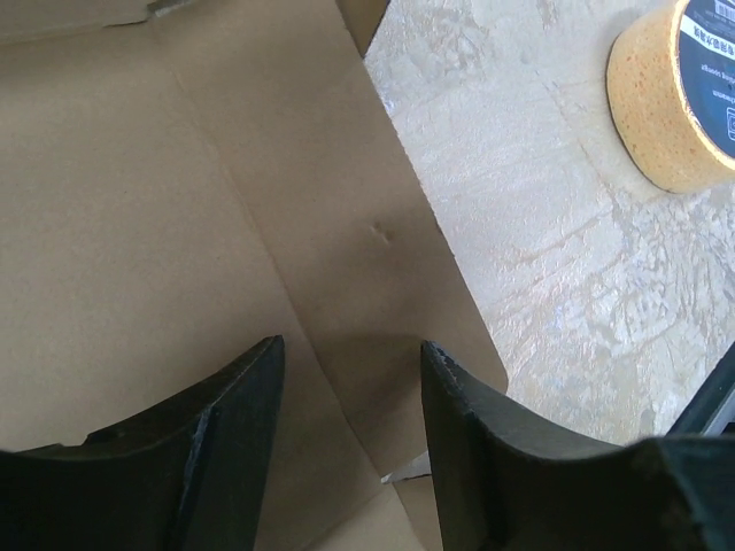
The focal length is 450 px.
gap between jaw tips and the tape roll? Measure in mm. Answer in a sentence. Answer: The fingertips are 218mm from the tape roll.
